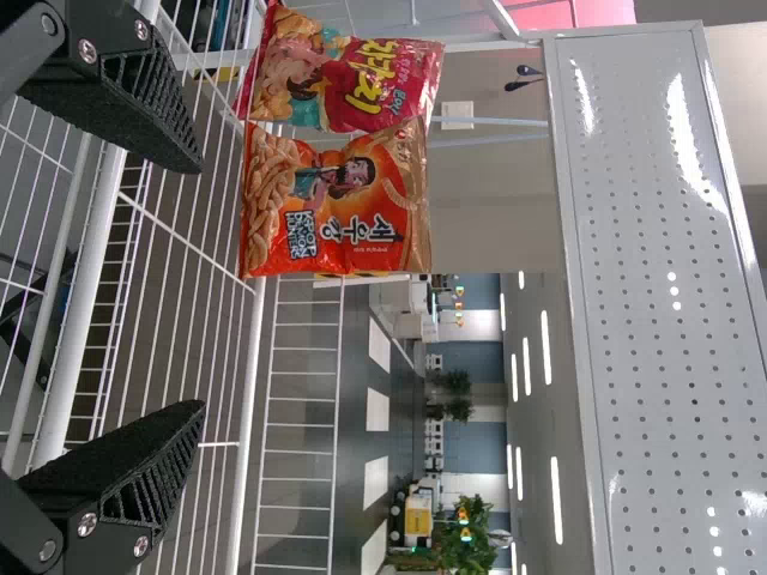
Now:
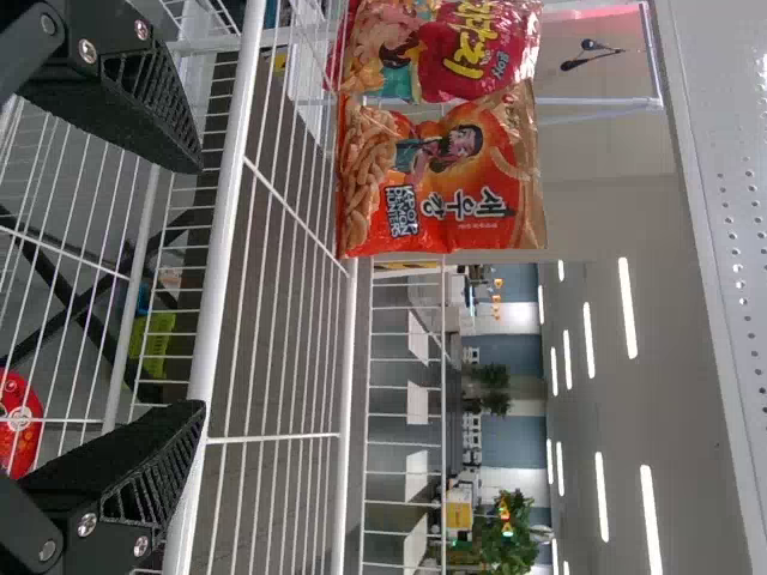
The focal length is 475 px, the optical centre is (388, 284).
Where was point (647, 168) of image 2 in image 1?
hidden
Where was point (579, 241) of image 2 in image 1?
[534, 253]
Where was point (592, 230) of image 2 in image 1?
[546, 243]
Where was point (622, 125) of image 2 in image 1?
hidden
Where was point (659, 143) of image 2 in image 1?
hidden
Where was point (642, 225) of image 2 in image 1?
hidden
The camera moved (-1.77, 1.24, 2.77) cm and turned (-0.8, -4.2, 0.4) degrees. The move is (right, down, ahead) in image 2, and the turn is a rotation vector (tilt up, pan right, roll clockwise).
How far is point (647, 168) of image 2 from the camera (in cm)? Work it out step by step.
In image 1: hidden, so can't triangulate
Depth ≈ 148.2 cm
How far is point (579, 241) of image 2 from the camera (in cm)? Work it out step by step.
In image 1: (534, 253)
Lens distortion: small
Corrected for the turn = (534, 253) rotated by (0.8, 4.2, -0.4) degrees = (573, 244)
Disparity in x = 573 - 579 = -6 px, too small to triangulate
Depth ≈ 193.1 cm
